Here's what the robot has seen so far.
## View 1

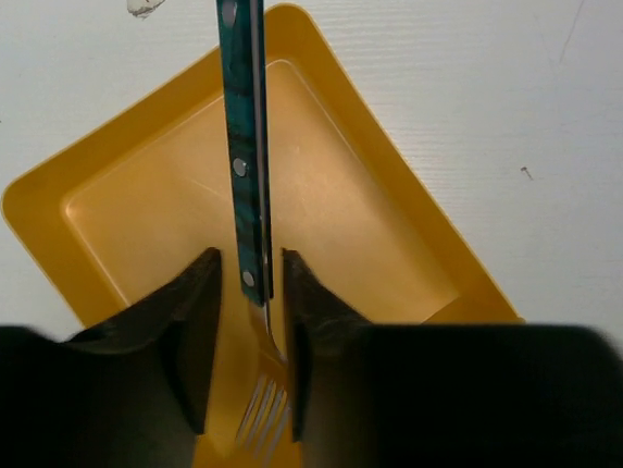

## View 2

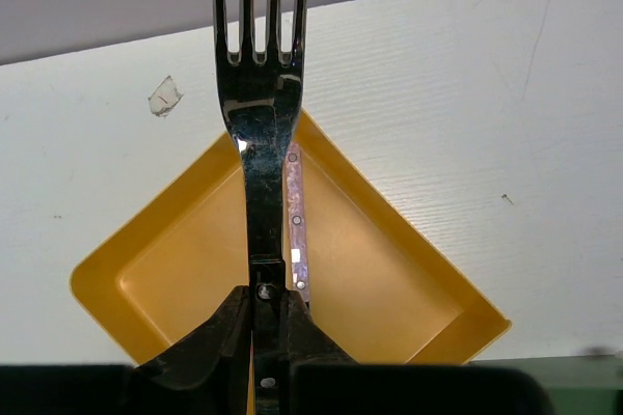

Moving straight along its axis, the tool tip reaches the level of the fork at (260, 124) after 0.023 m.
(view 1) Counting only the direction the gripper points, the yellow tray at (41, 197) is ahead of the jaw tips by 0.074 m.
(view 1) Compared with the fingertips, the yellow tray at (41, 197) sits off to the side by 0.121 m to the left.
